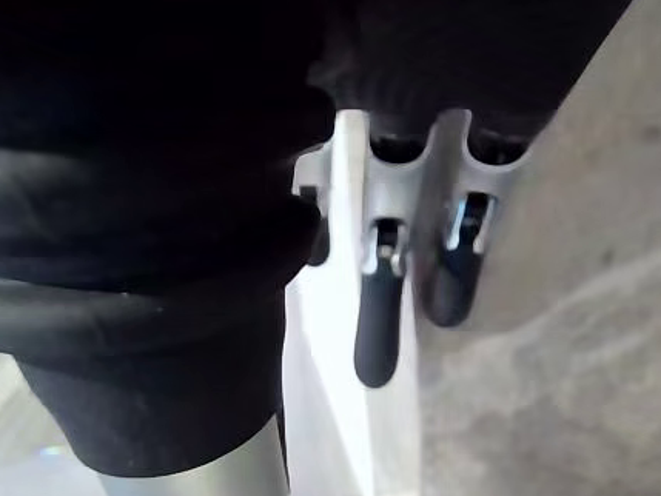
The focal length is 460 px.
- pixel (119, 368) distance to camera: 6.2 cm
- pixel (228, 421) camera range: 7.1 cm
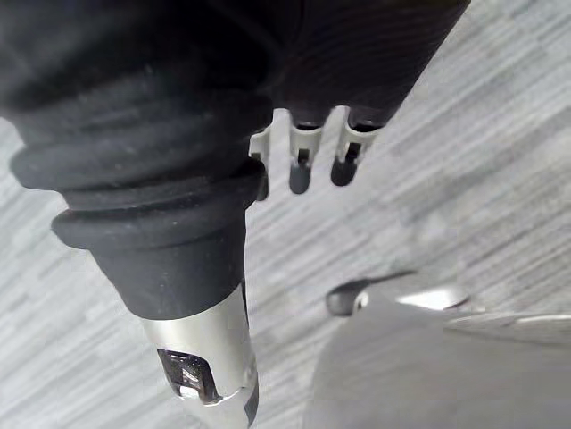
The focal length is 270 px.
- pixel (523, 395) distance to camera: 13.4 cm
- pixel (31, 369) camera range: 83.8 cm
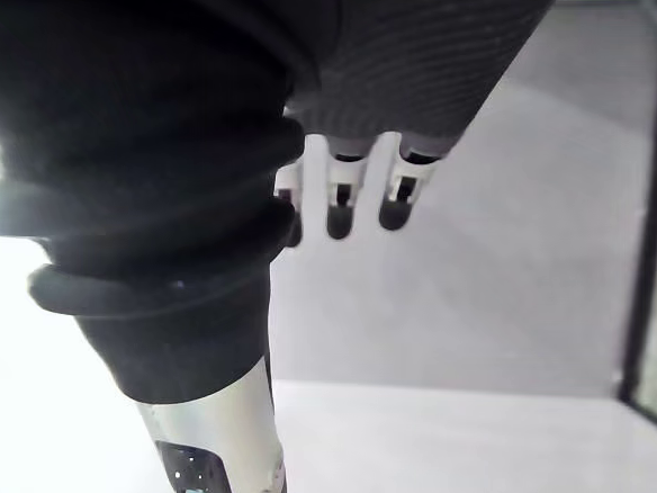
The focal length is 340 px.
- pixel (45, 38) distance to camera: 3.3 cm
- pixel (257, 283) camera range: 6.3 cm
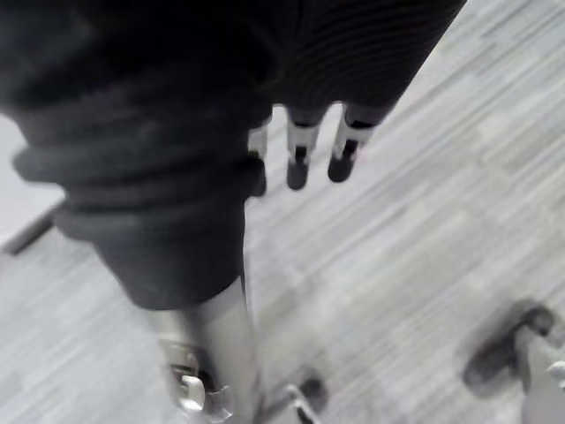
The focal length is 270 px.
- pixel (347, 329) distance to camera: 54.7 cm
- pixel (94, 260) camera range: 68.3 cm
